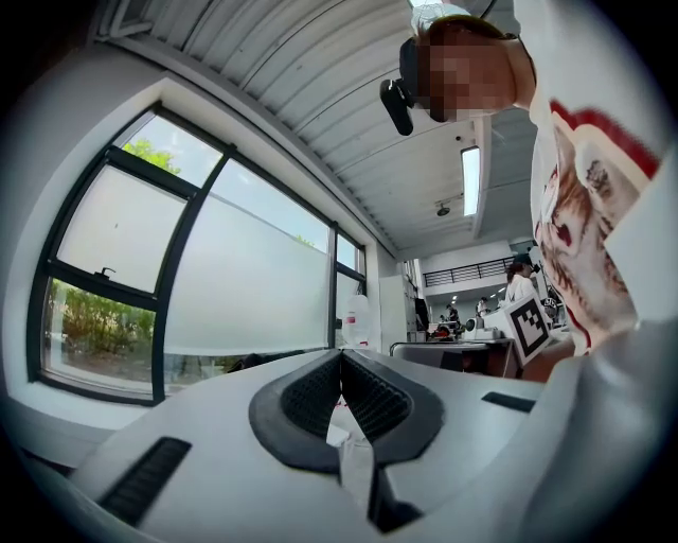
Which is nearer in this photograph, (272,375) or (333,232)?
(272,375)

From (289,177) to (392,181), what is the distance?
4.755 ft

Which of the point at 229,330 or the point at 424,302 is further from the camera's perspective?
the point at 424,302

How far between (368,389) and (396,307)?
261.9 centimetres

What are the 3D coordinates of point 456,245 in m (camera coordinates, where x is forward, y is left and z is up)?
(3.247, -2.705, 0.567)

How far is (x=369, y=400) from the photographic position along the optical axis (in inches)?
2.92

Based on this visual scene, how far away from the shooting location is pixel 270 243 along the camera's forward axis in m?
1.562

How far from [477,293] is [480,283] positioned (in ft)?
1.196

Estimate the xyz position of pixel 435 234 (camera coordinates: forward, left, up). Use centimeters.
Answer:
(338.8, -224.2, 81.9)

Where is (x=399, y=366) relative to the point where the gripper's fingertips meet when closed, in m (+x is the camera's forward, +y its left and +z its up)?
(-0.032, -0.025, 0.000)

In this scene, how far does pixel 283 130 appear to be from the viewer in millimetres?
1296

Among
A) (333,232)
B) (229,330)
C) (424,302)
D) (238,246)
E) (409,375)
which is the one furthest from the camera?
(424,302)

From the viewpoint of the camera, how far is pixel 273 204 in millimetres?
1680

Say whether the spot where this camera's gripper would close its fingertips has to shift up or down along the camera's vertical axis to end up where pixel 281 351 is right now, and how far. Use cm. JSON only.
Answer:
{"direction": "down", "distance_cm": 74.6}

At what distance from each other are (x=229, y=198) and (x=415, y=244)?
13.032 ft

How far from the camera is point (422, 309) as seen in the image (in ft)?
12.172

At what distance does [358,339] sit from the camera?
4.516ft

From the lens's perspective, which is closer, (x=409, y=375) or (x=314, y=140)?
(x=409, y=375)

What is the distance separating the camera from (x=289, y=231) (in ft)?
5.951

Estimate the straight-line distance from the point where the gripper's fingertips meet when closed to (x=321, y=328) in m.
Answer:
1.955

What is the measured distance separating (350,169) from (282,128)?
0.997 metres

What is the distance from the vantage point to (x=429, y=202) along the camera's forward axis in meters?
2.429

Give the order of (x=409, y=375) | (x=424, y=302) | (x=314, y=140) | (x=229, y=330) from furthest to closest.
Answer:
(x=424, y=302) > (x=314, y=140) > (x=229, y=330) > (x=409, y=375)

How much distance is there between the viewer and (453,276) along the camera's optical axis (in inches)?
179.15

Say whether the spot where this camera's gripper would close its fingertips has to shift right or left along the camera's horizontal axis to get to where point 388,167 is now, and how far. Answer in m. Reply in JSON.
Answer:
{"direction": "right", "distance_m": 0.634}

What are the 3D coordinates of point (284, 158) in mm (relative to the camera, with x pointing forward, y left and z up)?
(1444, 595, 1181)

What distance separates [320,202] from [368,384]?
7.602 ft
